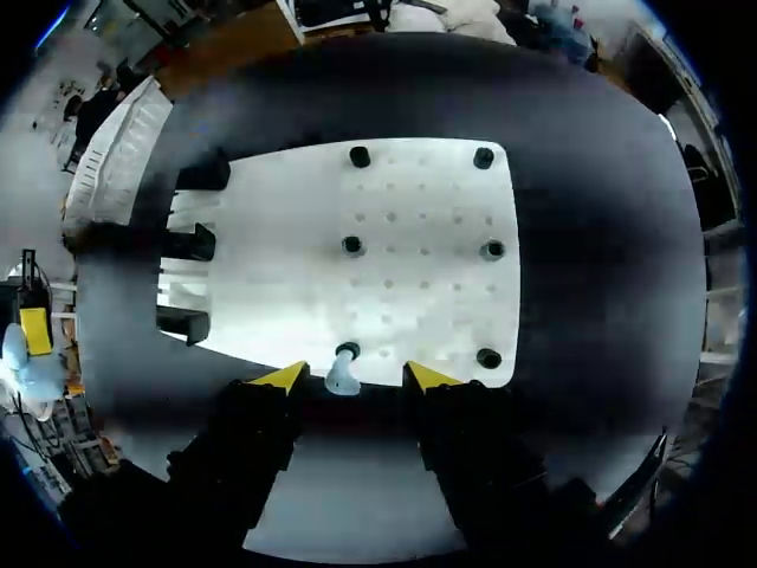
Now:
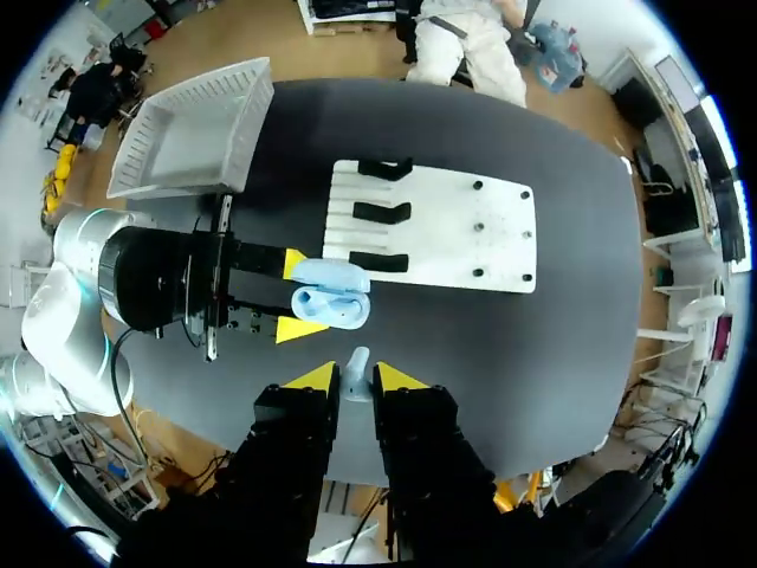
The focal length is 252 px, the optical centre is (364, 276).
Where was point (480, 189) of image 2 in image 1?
[368, 165]
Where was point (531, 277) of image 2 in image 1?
[499, 356]
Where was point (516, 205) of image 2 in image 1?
[460, 183]
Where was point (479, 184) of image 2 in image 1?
[362, 153]
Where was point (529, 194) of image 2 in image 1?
[494, 156]
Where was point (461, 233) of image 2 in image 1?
[321, 262]
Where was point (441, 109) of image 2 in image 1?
[329, 62]
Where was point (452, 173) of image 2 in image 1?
[314, 148]
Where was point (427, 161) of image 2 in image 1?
[282, 141]
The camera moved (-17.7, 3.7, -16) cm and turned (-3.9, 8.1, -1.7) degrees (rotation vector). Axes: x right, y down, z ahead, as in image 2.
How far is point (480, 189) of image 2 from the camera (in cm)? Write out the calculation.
In image 1: (368, 165)
Lens distortion: too large to triangulate
Depth ≈ 30.8 cm
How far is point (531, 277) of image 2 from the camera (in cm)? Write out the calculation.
In image 1: (499, 356)
Lens distortion: too large to triangulate
Depth ≈ 29.5 cm
